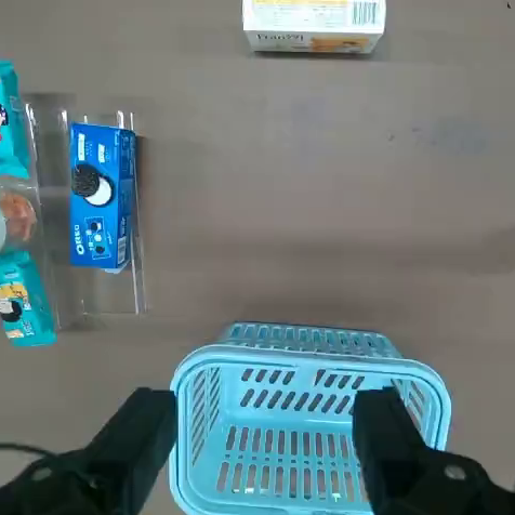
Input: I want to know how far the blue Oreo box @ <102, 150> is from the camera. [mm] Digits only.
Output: 501
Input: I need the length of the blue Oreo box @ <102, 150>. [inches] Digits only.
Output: 6.8
